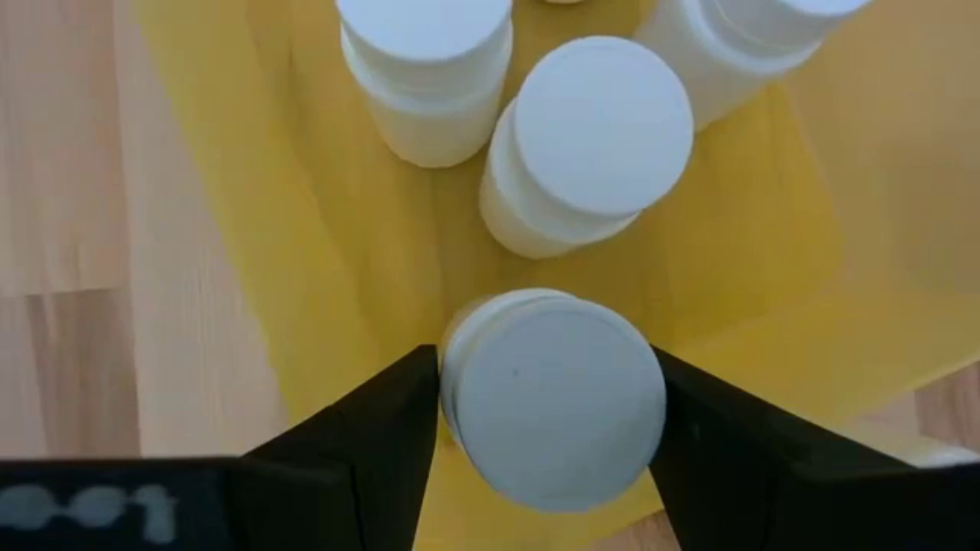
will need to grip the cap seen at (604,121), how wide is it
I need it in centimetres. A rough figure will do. 4
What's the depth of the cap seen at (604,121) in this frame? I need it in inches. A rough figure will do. 4
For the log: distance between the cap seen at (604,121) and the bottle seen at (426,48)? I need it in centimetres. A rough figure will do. 4
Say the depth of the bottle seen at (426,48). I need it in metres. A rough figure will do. 0.09
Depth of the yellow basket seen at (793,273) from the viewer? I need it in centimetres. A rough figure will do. 18
